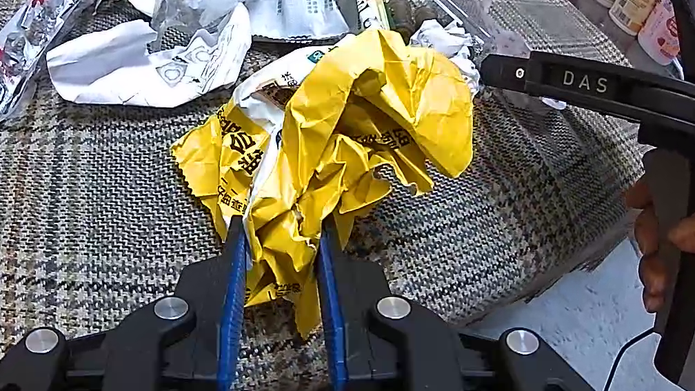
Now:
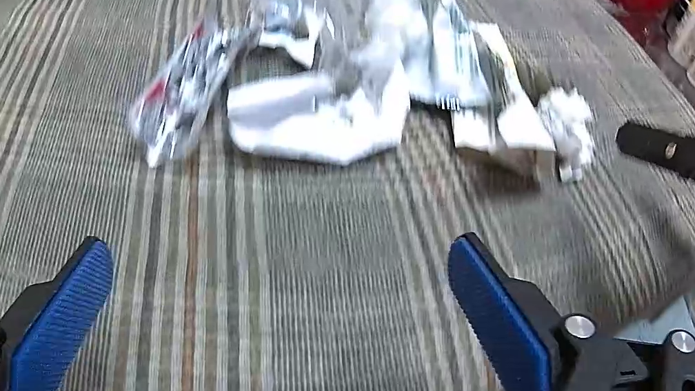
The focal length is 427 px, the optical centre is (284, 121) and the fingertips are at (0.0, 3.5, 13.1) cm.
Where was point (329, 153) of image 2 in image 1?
[155, 98]
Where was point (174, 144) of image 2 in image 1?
[13, 106]
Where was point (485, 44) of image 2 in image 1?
out of view
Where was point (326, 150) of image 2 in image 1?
[151, 95]
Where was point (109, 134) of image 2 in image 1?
out of view
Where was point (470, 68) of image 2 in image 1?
[324, 3]
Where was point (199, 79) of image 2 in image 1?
[45, 42]
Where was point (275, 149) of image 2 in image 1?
[97, 97]
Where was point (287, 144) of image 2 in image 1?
[110, 92]
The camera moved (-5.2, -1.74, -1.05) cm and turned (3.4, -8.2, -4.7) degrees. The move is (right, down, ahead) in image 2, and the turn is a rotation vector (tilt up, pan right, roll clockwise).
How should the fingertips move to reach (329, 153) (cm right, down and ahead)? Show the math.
In image 1: (155, 98)
Lens distortion: small
Without the rotation = (155, 98) rotated by (-3.4, 8.2, 4.7) degrees = (221, 116)
Disparity in x = 221 - 329 = -108 px
Pixels from centre = 221 - 284 = -63 px
Depth = (focal length * move right - pixels from centre * move ahead) / disparity = (427 * (-5.2) - (-63) * (-1.05)) / (-108) = (-2220.4 - 66.15) / (-108) = -2286.55 / (-108) = 21.2 cm
Right of the camera = (x - centre x) * depth / focal length = (329 - 284) * 21.2 / 427 = 2.2 cm
Down from the camera = (y - centre y) * depth / focal length = (153 - 121) * 21.2 / 427 = 1.6 cm
From the fingertips = (right, down, depth) - fingertips = (2.2, 1.6, 21.2) - (0.0, 3.5, 13.1) = (2.2, -1.9, 8.1) cm
Between the fingers? no
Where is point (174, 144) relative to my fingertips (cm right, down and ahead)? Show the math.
In image 1: (13, 106)
Lens distortion: too large to triangulate
Estimated depth ≈ 21.1 cm
Right of the camera ≈ -5.6 cm
Down from the camera ≈ 1.1 cm
From the fingertips = (right, down, depth) - fingertips = (-5.6, 1.1, 21.1) - (0.0, 3.5, 13.1) = (-5.6, -2.4, 8.0) cm
Between the fingers? no
